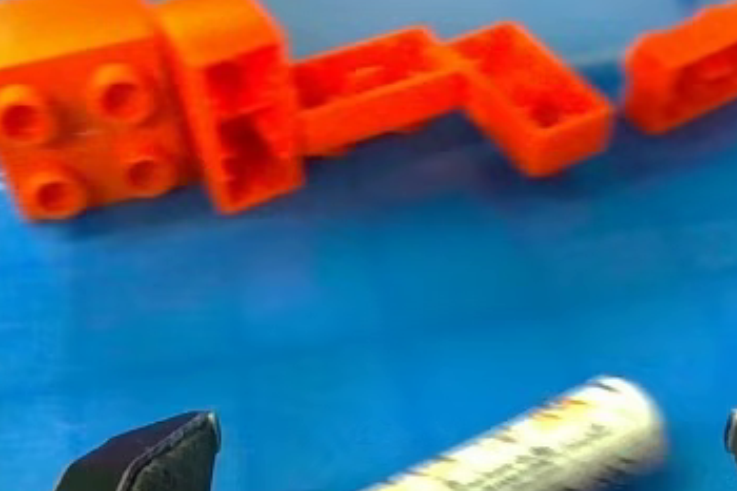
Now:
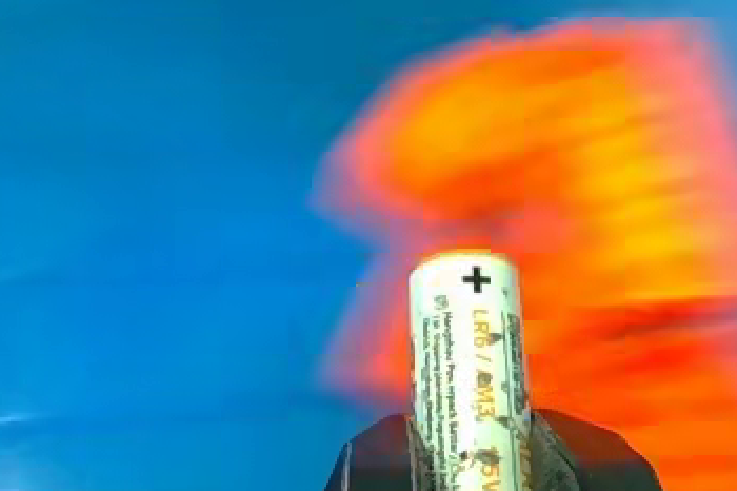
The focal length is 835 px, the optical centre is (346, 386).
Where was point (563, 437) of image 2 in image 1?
on the gripper
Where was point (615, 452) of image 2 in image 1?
on the gripper
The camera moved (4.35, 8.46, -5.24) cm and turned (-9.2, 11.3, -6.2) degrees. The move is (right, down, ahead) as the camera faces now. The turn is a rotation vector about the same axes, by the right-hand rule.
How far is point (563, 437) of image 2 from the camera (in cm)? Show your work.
Match in image 1: it moves with the camera, so can't triangulate
Depth by eye ≈ 8.6 cm
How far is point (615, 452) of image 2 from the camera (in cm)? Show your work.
Match in image 1: it moves with the camera, so can't triangulate
Depth by eye ≈ 8.1 cm
